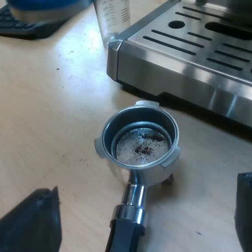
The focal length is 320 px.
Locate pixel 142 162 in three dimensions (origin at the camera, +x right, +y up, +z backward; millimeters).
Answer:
(13, -28, -248)

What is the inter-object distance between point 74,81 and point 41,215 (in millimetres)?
325

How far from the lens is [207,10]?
37.9cm

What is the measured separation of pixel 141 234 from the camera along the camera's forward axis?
0.22 metres

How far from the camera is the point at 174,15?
0.38m

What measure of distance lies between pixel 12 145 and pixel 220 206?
0.21 meters

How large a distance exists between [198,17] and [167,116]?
0.18 m

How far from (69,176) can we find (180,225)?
11.1 centimetres

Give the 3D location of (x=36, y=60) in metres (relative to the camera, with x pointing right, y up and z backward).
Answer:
(-0.121, 0.090, -0.448)

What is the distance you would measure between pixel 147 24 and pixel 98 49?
10.5 cm

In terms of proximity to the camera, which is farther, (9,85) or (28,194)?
(9,85)

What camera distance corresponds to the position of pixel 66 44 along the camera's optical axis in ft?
1.54

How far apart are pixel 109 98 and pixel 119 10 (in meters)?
0.12

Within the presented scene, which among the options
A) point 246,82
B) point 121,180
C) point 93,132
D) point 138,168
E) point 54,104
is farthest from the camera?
point 54,104

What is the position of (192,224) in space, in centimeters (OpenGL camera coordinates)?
(5.3, -7.9, -25.3)

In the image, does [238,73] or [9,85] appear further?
[9,85]

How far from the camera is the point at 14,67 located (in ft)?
1.45

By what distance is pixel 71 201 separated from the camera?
11.08 inches

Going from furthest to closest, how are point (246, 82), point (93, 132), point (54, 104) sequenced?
point (54, 104), point (93, 132), point (246, 82)

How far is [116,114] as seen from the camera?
25.3cm

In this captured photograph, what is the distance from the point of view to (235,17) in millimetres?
363

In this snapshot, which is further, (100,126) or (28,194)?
(100,126)

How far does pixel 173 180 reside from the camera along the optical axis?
0.28 meters
